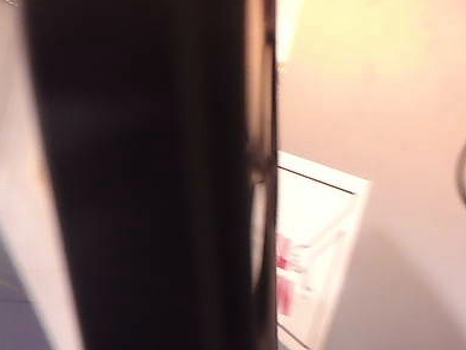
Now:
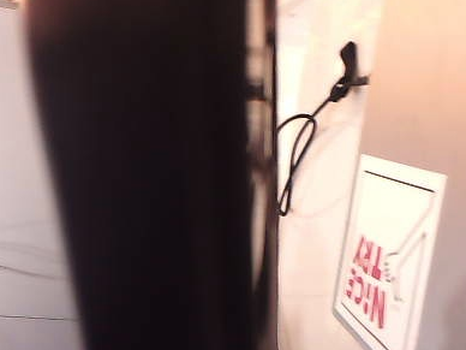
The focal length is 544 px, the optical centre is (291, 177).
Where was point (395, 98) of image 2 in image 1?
[313, 100]
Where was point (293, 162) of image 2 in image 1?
hidden
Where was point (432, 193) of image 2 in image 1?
[353, 195]
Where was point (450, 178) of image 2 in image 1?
[374, 184]
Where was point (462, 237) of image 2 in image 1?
[386, 239]
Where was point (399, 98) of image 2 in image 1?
[318, 101]
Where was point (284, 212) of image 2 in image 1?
hidden
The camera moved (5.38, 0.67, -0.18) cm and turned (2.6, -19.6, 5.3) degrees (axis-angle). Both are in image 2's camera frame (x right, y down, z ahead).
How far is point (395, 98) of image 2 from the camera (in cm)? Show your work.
Same point in image 1: (313, 100)
Lens distortion: small
Without the rotation = (313, 100) rotated by (-2.6, 19.6, -5.3) degrees = (502, 110)
Shift in x = 502 - 395 = 107 px
Pixels from centre = 502 - 291 = 211 px
Depth = (focal length * move right - pixels from centre * move ahead) / shift = (544 * 5.38 - 211 * (-0.18)) / 107 = (2926.72 - (-37.98)) / 107 = 2964.7 / 107 = 27.7 cm
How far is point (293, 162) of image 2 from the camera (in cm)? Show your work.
Same point in image 1: hidden, so can't triangulate
Depth by eye ~ 50.6 cm
